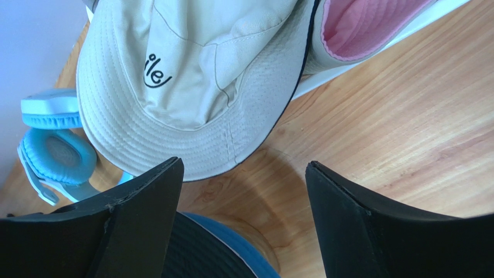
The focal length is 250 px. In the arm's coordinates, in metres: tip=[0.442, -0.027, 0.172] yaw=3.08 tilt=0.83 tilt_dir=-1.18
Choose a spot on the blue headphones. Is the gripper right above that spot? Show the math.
Blue headphones: pixel (57, 155)
Going straight down, the gripper lands at: (302, 133)
Error right in the picture ≈ -0.374 m
Error up in the picture ≈ -0.047 m
Picture right, in the arm's axes = (cos(yaw), sin(yaw)) = (cos(3.08), sin(3.08)) = (-0.998, 0.062)
Picture up, in the arm's axes = (-sin(yaw), cos(yaw)) = (-0.062, -0.998)
Move = error right * picture right + error up * picture up = -0.374 * (-0.998, 0.062) + (-0.047) * (-0.062, -0.998) = (0.376, 0.024) m
Goal = tip + move = (0.442, -0.027) + (0.376, 0.024) = (0.818, -0.003) m
Length of the move = sqrt(0.376^2 + 0.024^2) = 0.377 m
Lined up (within 0.02 m)? 0.377 >= 0.02, so no
